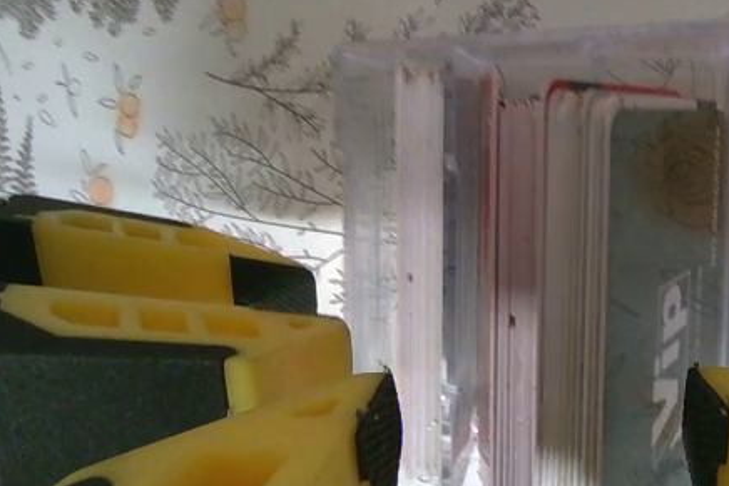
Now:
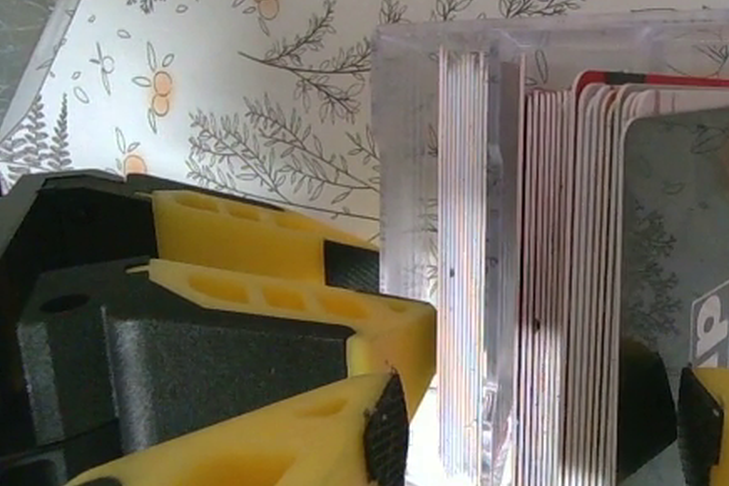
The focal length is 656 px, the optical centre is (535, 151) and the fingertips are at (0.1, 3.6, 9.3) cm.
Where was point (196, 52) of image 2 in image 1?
[164, 74]
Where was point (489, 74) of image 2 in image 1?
[444, 89]
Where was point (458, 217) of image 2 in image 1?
[417, 229]
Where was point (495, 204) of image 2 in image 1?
[453, 215]
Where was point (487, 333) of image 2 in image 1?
[445, 338]
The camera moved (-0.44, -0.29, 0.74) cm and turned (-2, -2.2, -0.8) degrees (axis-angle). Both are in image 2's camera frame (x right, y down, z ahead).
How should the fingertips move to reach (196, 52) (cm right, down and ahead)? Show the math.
Match in image 1: (164, 74)
Lens distortion: small
With the camera's turn undone = (164, 74) rotated by (2, 2.2, 0.8) degrees = (196, 48)
Parallax in y = 48 - 52 = -4 px, too small to triangulate
Depth by eye ~ 22.8 cm
Right of the camera = (x - centre x) * depth / focal length = (196 - 535) * 22.8 / 656 = -11.8 cm
Down from the camera = (y - centre y) * depth / focal length = (52 - 151) * 22.8 / 656 = -3.4 cm
Offset = (right, down, depth) - fingertips = (-11.8, -3.4, 22.8) - (0.1, 3.6, 9.3) = (-11.9, -7.0, 13.5) cm
If I closed now, would that point be between the fingertips? no
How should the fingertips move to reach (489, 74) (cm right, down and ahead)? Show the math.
Match in image 1: (444, 89)
Lens distortion: small
With the camera's turn undone = (444, 89) rotated by (2, 2.2, 0.8) degrees = (470, 65)
Parallax in x = 470 - 489 = -19 px
Pixels from centre = 470 - 535 = -65 px
Depth = (focal length * move right - pixels from centre * move ahead) / parallax = (656 * (-0.44) - (-65) * 0.74) / (-19) = (-288.64 - (-48.1)) / (-19) = -240.54 / (-19) = 12.7 cm
Right of the camera = (x - centre x) * depth / focal length = (489 - 535) * 12.7 / 656 = -0.9 cm
Down from the camera = (y - centre y) * depth / focal length = (74 - 151) * 12.7 / 656 = -1.5 cm
Offset = (right, down, depth) - fingertips = (-0.9, -1.5, 12.7) - (0.1, 3.6, 9.3) = (-1.0, -5.1, 3.4) cm
If I closed now, would that point be between the fingertips? no
